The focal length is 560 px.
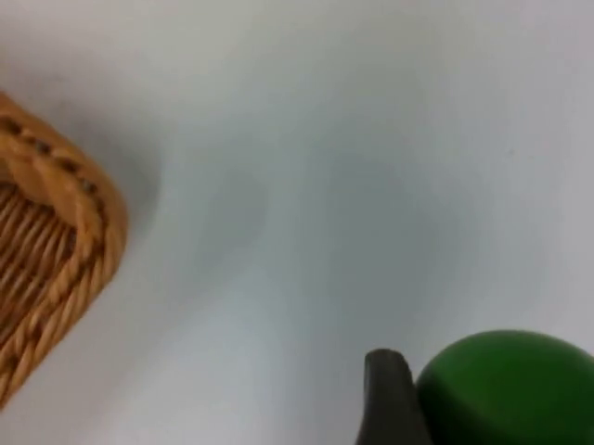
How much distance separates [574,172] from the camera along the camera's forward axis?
0.29 meters

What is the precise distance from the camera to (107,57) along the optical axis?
11.21 inches

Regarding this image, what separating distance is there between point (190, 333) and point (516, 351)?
185mm

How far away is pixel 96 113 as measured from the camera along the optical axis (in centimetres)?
28.1

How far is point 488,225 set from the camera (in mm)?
285

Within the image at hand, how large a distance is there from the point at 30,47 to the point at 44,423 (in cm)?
18.2

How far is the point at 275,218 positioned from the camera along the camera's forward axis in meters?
0.28

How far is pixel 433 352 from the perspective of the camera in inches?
10.90

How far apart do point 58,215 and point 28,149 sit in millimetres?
52

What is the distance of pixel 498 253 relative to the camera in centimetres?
28.4

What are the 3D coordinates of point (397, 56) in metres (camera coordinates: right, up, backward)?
(0.052, 0.094, -0.293)

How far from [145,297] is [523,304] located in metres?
0.18

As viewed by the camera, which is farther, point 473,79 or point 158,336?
point 473,79

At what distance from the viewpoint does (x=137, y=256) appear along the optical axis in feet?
0.90

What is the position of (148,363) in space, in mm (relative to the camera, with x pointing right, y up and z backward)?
(-70, -59, -269)

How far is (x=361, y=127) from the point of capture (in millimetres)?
288

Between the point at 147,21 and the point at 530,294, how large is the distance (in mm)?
236

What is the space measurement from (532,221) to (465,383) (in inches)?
7.85

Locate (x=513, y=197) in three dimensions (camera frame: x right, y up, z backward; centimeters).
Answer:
(11.0, 2.1, -28.8)
